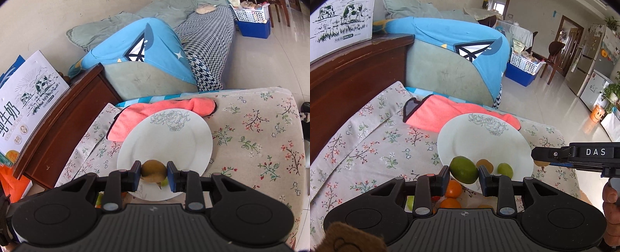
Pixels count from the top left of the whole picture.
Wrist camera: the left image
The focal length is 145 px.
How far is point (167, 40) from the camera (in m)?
0.306
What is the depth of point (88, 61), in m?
0.493
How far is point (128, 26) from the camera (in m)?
0.316
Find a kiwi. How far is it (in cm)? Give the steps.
Location: (153, 170)
Endpoints: (153, 182), (154, 159)
Apparent size = sqrt((154 - 153)^2 + (182 - 159)^2) = 23 px
Actual size ≈ 2.1 cm
Depth = focal length * actual size / apparent size = 145 * 2.1 / 23 = 13.2 cm
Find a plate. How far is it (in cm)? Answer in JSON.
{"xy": [174, 139], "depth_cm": 29.0}
